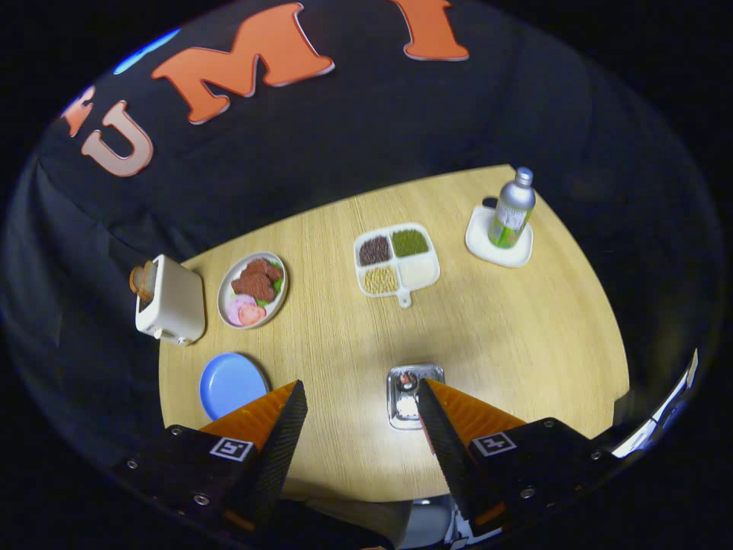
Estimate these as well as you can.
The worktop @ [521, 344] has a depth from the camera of 12.9 inches.
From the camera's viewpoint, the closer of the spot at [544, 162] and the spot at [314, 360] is the spot at [314, 360].
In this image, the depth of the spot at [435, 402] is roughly 4.1 inches.
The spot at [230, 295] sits 20.8 inches from the camera.
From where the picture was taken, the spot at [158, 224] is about 23.0 inches away.
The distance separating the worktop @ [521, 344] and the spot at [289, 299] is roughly 17.1 inches.
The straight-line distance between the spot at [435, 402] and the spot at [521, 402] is 12.0 inches.
